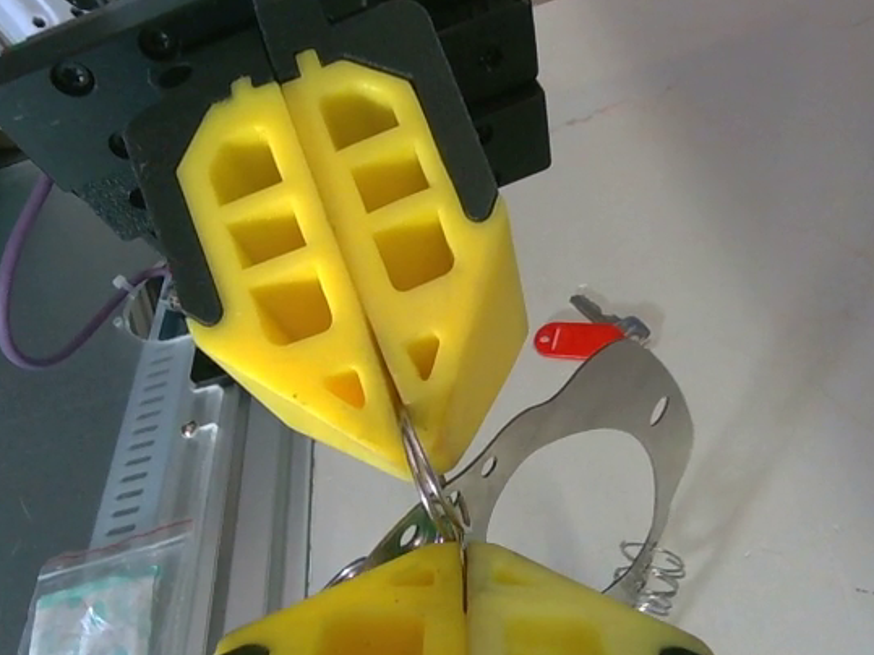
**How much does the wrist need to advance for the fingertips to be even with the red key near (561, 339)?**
23.7cm.

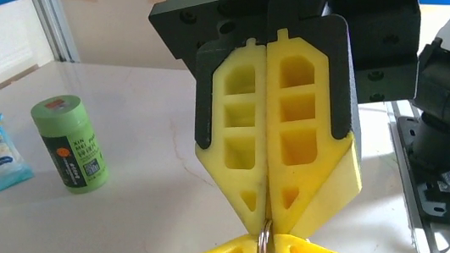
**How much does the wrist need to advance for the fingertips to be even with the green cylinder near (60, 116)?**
23.8cm.

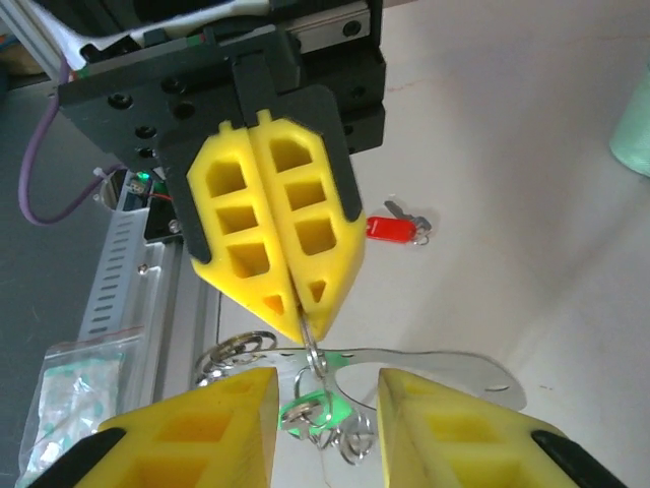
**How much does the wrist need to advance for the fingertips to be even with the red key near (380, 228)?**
24.8cm.

